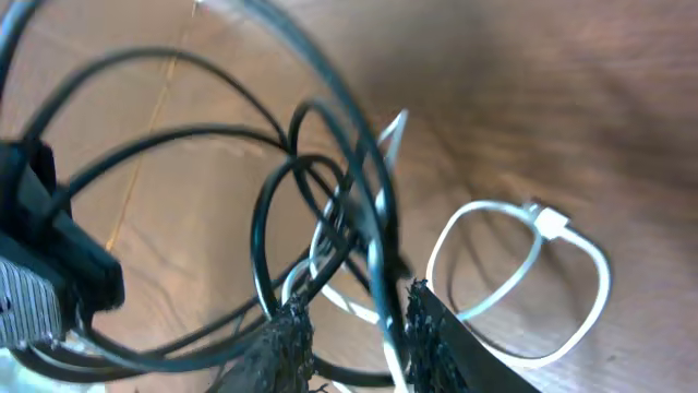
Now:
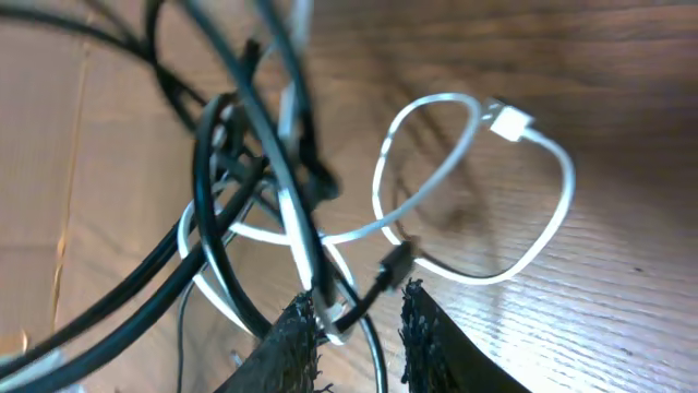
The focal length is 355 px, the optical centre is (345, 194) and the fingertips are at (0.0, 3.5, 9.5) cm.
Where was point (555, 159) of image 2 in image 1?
[591, 261]
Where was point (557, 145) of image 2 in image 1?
[594, 247]
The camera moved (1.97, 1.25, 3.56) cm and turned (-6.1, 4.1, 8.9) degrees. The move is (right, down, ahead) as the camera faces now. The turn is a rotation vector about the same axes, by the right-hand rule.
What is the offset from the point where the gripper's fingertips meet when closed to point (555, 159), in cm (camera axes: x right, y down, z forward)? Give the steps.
In image 1: (591, 261)
Lens distortion: small
Corrected for the turn = (591, 261) rotated by (6.1, -4.1, -8.9) degrees = (557, 186)
Parallax in y = 186 − 159 = 27 px
Pixels from centre = 186 − 194 = -8 px
Depth = (focal length × move down − pixels from centre × move ahead) / parallax = (355 × 1.25 − (-8) × 3.56) / 27 = (443.75 − (-28.48)) / 27 = 472.23 / 27 = 17.5 cm
Right of the camera ≈ 10.5 cm
Down from the camera ≈ -1.7 cm
From the fingertips = (right, down, depth) − fingertips = (10.5, -1.7, 17.5) − (0.0, 3.5, 9.5) = (10.5, -5.2, 8.0) cm
If I closed now, would that point be between the fingertips? no
